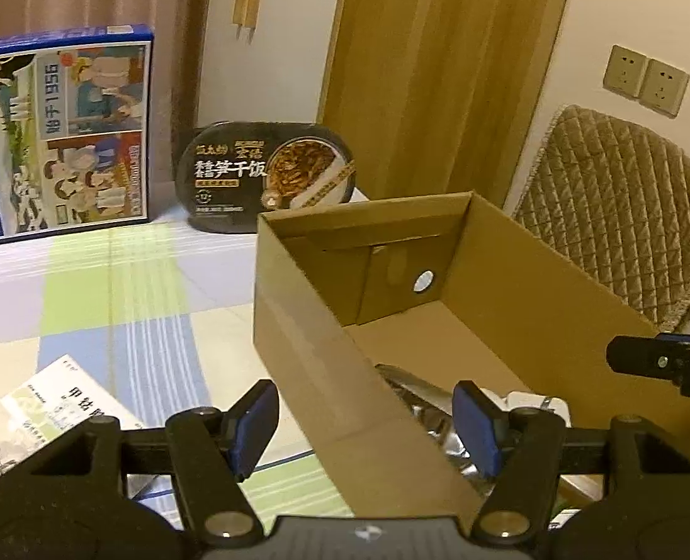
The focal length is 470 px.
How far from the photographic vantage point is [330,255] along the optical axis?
374 mm

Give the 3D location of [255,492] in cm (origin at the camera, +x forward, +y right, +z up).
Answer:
(28.7, -6.1, -14.2)

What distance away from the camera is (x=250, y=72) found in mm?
905

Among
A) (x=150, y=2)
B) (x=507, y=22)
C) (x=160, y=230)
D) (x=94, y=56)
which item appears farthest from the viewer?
(x=150, y=2)

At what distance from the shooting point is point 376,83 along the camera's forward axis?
68.5 centimetres

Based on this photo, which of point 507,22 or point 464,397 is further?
point 507,22

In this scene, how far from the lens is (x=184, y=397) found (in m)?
0.339

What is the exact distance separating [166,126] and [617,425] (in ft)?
4.783

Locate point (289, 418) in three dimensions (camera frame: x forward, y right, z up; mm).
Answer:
(343, -42, -105)

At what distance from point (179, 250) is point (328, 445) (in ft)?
0.982

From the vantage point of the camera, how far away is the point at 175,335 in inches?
15.44

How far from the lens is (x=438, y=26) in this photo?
671 mm

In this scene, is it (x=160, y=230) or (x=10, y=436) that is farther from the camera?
(x=160, y=230)

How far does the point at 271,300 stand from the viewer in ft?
1.080

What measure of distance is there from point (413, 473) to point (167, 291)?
0.320m

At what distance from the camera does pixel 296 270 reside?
280 millimetres

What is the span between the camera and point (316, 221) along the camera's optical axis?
34.6cm

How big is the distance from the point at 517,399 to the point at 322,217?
0.680ft

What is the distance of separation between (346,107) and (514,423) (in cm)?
66.2

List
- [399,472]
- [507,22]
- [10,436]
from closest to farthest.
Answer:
1. [399,472]
2. [10,436]
3. [507,22]

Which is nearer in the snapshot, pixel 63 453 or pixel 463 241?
pixel 63 453

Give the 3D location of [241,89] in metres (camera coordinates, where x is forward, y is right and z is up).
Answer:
(0.959, -0.232, 0.418)

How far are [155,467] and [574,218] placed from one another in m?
0.854
